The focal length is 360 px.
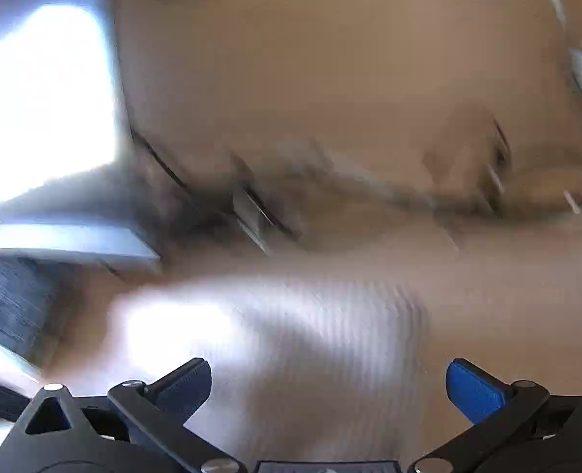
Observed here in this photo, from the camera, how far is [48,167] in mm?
225

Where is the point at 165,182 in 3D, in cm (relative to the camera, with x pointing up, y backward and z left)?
(7.9, -48.8, 17.8)

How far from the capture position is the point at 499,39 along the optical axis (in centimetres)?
25.2

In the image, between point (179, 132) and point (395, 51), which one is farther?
point (179, 132)

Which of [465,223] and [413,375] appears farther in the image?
[465,223]

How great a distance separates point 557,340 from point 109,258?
1.097 ft

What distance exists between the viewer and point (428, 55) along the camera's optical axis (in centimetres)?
28.6

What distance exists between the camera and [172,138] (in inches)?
17.53

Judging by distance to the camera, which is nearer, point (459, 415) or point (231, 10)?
point (459, 415)

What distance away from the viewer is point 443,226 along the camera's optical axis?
0.34 meters

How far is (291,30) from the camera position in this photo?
316mm

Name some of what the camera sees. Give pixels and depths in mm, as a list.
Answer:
- desk (372, 68): 312 mm
- shirt (324, 326): 269 mm

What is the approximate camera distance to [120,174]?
19.9cm

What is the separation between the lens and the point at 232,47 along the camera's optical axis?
1.136ft

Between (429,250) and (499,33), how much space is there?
0.725 feet

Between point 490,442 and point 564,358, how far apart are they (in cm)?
21.1

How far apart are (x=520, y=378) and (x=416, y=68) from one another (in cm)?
27.7

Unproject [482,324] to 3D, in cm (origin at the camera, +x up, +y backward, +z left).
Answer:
(-6.4, -23.7, -14.3)
